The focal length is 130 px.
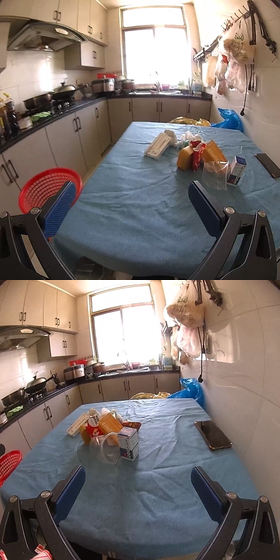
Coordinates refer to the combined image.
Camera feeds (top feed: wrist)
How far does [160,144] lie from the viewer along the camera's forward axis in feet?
1.487

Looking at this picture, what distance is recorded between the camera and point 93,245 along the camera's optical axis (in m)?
0.164

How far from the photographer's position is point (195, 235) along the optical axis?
0.595 feet

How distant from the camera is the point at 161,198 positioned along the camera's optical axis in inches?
10.85

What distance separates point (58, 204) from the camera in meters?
0.072

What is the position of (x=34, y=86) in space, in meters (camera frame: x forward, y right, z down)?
(1.014, -1.136, -0.594)

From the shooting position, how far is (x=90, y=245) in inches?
6.43

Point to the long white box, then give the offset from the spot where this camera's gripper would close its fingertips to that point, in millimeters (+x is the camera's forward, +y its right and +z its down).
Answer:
[158,146], offset (320, 71, -15)

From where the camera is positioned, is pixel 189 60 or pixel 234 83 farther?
pixel 189 60

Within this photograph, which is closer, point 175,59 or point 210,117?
point 210,117

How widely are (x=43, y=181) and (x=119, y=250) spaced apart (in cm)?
33.8

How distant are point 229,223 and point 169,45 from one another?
244.1 centimetres

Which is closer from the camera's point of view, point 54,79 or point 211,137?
point 211,137

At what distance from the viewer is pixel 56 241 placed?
0.155 m

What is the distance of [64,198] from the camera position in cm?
8.1

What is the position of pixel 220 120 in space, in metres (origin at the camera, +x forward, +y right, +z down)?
(1.261, 0.890, -0.218)

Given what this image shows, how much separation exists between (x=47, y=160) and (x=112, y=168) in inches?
28.18

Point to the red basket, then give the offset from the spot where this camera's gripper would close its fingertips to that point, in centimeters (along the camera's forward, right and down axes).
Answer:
(47, 189), offset (21.6, -30.5, 13.2)

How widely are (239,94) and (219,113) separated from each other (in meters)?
0.503
